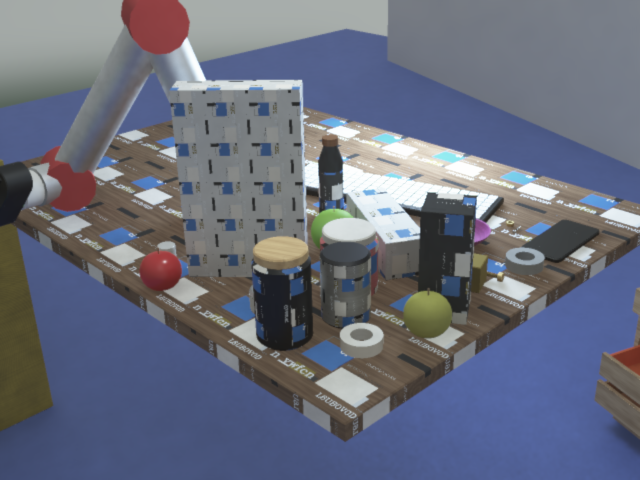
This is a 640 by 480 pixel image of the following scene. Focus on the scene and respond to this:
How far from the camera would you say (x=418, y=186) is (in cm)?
163.4

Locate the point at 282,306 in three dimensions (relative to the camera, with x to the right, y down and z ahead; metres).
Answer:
(-0.051, 0.090, 1.112)

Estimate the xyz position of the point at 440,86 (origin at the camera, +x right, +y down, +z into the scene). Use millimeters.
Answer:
(835, -1063, 5686)

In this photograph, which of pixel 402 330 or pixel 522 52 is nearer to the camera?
pixel 402 330

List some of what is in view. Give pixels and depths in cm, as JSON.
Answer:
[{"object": "bottle", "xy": [330, 175], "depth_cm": 151.3}]

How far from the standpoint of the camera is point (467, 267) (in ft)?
3.80

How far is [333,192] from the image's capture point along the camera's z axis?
1528mm

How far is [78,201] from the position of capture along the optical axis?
1.52 m

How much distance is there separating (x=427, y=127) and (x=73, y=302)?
2541mm

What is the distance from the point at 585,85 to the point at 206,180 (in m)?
3.64

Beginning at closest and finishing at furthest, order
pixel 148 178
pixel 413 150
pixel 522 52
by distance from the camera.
1. pixel 148 178
2. pixel 413 150
3. pixel 522 52

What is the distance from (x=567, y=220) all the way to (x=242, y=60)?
17.349 ft

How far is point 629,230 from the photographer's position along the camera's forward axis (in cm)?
147.1

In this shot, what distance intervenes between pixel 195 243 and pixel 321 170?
1.018 ft

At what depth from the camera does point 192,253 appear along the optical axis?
1.33 meters

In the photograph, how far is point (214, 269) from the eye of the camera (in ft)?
4.41

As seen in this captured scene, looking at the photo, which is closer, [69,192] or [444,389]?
[69,192]

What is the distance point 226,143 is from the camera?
1246 millimetres
